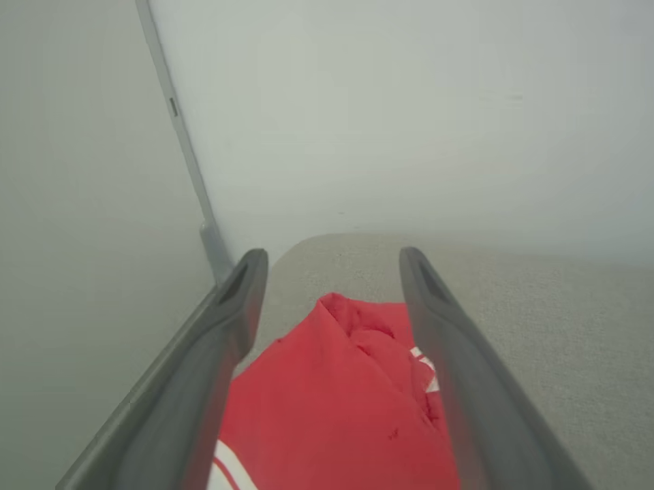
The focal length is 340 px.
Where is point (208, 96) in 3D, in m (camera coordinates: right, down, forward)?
(-0.228, -0.287, 0.638)

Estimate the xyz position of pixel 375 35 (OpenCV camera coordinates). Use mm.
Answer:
(71, -310, 472)

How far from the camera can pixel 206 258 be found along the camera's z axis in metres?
0.801

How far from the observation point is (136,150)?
23.02 inches

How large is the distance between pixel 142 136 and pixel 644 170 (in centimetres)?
79.7

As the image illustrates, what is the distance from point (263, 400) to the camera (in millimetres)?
249

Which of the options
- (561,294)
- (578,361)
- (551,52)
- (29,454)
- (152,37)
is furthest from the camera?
(152,37)

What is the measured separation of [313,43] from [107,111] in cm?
34.1

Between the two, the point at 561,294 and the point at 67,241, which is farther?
the point at 67,241

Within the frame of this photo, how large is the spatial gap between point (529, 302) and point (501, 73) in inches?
12.55

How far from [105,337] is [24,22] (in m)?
0.475

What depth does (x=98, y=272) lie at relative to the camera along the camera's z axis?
1.823 ft

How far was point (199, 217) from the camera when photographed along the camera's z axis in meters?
0.758

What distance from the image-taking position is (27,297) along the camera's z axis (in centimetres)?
46.1

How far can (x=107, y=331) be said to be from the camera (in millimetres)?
587

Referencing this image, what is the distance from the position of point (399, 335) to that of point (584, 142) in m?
0.407

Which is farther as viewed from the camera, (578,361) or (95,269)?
(95,269)

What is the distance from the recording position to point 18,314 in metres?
0.453

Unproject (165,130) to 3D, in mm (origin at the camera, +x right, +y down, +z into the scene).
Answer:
(-307, -218, 634)

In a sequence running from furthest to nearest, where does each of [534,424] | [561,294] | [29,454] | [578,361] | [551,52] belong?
[29,454] > [551,52] > [561,294] > [578,361] > [534,424]

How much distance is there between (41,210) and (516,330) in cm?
60.6

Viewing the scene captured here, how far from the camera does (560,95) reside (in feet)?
1.393
